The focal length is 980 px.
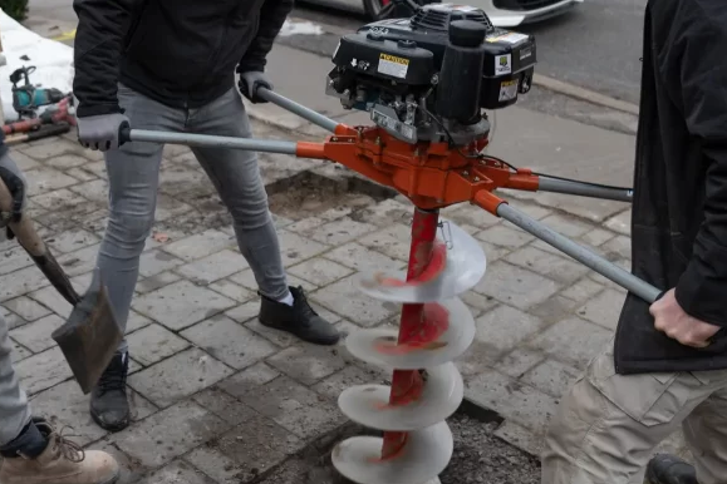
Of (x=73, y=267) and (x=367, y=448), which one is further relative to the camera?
(x=73, y=267)

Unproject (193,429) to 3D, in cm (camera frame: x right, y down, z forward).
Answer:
(-53, 59, 309)

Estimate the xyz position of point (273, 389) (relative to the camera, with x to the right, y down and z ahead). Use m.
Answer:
(-0.30, 0.49, 3.32)

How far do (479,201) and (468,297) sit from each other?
170cm

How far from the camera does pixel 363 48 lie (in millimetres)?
2277

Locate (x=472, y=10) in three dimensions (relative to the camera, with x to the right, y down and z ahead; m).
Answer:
(0.27, -0.58, 2.46)

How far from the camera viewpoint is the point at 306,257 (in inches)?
167

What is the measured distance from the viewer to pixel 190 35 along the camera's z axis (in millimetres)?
2930

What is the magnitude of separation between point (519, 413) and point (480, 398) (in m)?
0.14

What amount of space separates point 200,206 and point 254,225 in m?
1.28

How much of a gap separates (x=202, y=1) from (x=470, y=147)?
1038 mm

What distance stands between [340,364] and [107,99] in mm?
1286

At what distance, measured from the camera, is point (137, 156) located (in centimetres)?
302

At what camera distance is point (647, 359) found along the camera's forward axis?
82.7 inches

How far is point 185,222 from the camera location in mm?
4554

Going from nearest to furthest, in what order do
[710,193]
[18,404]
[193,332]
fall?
[710,193] < [18,404] < [193,332]

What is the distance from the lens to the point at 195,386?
10.9ft

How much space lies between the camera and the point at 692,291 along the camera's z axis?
1951 millimetres

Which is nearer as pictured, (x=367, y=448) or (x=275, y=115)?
(x=367, y=448)

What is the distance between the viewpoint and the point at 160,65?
2.98 m

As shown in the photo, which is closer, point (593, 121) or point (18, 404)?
point (18, 404)

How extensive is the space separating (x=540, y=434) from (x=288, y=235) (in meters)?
1.67

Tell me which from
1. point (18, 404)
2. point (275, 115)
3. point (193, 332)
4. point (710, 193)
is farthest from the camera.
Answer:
point (275, 115)
